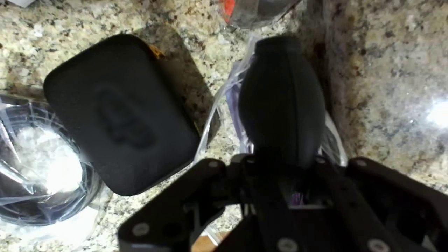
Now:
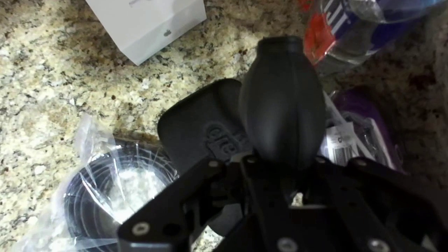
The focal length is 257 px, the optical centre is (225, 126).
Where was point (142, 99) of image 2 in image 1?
[37, 49]
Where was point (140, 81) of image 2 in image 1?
[31, 27]
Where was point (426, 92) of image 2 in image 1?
[323, 61]
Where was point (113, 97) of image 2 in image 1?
[0, 46]
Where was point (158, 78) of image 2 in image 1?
[53, 25]
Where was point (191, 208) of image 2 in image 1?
on the gripper
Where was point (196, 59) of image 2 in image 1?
[97, 3]
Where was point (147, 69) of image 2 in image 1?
[38, 12]
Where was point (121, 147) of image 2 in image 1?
[11, 106]
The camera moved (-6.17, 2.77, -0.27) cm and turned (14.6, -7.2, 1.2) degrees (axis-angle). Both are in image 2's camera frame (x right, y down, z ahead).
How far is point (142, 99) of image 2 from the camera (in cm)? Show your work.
In image 1: (37, 49)
Lens distortion: small
Without the rotation = (37, 49) rotated by (-14.6, 7.2, -1.2) degrees = (88, 123)
Shift in x = 88 - 142 = -54 px
Pixels from centre = 88 - 225 = -137 px
Depth = (focal length * move right - pixels from centre * move ahead) / shift = (257 * (-6.17) - (-137) * (-0.27)) / (-54) = (-1585.69 - 36.99) / (-54) = -1622.68 / (-54) = 30.0 cm
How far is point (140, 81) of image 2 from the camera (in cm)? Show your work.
In image 1: (31, 27)
Lens distortion: small
Without the rotation = (31, 27) rotated by (-14.6, 7.2, -1.2) degrees = (85, 105)
Shift in x = 85 - 140 = -55 px
Pixels from centre = 85 - 225 = -140 px
Depth = (focal length * move right - pixels from centre * move ahead) / shift = (257 * (-6.17) - (-140) * (-0.27)) / (-55) = (-1585.69 - 37.8) / (-55) = -1623.49 / (-55) = 29.5 cm
